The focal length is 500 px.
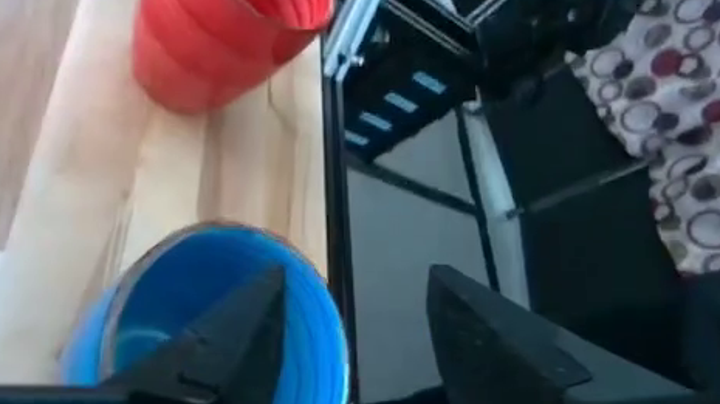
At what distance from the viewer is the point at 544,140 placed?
2.29 meters

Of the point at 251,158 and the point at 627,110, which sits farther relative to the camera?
the point at 627,110

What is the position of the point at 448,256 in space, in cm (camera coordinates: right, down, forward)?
(31.9, 19.9, 188.4)

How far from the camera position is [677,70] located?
188.5 cm

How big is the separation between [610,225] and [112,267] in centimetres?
205.3

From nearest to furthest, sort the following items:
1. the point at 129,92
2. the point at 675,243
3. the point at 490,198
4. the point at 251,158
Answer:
the point at 129,92
the point at 251,158
the point at 675,243
the point at 490,198

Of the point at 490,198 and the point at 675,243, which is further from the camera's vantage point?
the point at 490,198

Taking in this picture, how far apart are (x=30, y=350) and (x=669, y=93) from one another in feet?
7.05

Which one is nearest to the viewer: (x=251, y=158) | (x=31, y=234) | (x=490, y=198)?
(x=31, y=234)

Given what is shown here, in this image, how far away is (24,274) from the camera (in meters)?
0.21

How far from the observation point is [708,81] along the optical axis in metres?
1.80

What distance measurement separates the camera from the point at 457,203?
2.07m

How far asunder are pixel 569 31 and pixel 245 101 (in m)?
0.37

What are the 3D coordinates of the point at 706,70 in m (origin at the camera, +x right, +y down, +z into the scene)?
(1.183, -0.452, 1.808)

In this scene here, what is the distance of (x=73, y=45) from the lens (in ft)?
0.88

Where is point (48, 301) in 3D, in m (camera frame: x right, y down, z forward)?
(-0.139, 0.044, 0.212)

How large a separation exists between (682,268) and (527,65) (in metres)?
1.46

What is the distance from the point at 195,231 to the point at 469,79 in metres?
0.48

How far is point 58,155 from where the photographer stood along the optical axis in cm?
23.9

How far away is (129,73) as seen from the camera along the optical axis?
0.29 m

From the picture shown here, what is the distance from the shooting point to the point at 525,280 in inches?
86.69

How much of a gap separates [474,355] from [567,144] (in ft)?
7.52

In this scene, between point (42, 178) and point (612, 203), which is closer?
point (42, 178)
